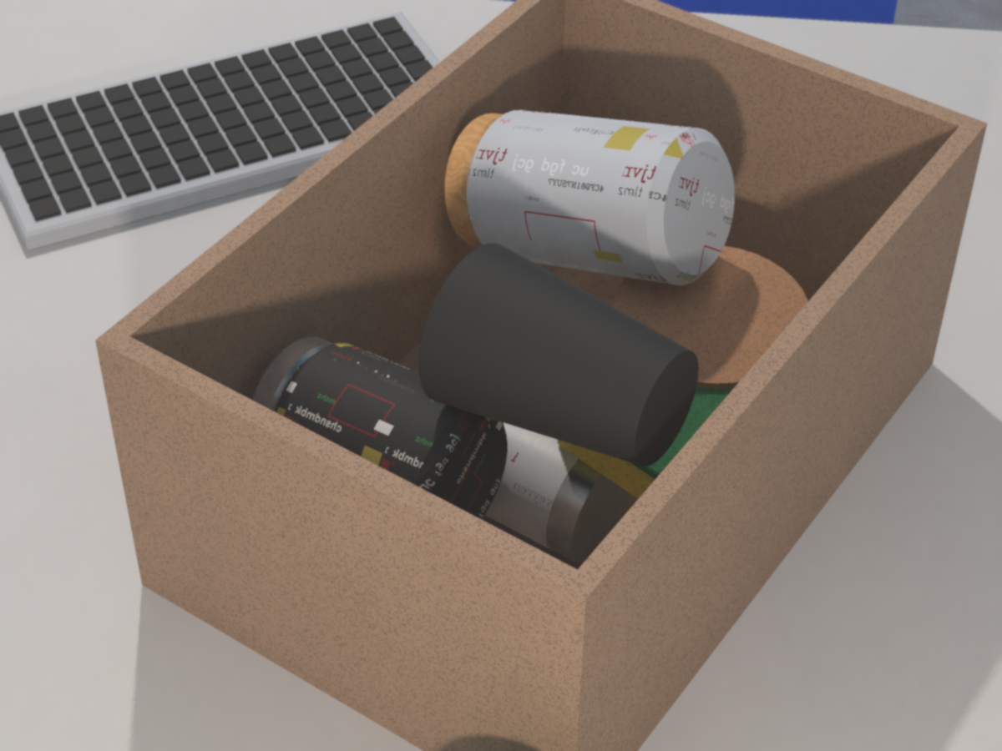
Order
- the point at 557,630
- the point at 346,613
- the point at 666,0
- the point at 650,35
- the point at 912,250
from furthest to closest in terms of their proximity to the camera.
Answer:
the point at 666,0 > the point at 650,35 > the point at 912,250 > the point at 346,613 > the point at 557,630

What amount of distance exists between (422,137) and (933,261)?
10.81 inches

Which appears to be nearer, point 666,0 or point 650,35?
point 650,35

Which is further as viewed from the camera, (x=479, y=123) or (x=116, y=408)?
(x=479, y=123)

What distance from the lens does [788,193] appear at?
3.500 feet

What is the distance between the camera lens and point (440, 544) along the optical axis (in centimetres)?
78.7

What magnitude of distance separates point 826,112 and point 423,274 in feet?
0.780

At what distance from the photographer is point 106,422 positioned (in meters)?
1.055

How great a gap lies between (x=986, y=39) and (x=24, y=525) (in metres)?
0.742

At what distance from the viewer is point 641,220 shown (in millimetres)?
927

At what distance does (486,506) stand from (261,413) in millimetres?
164

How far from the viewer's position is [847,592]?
3.187ft

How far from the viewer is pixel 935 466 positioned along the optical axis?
3.398 ft

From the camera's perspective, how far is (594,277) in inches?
44.92

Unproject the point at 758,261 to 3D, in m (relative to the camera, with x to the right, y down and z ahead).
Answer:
(0.135, -0.060, 0.998)

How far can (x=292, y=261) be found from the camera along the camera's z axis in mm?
947

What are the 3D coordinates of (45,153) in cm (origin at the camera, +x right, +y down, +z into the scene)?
(-28.6, -14.0, 120.1)
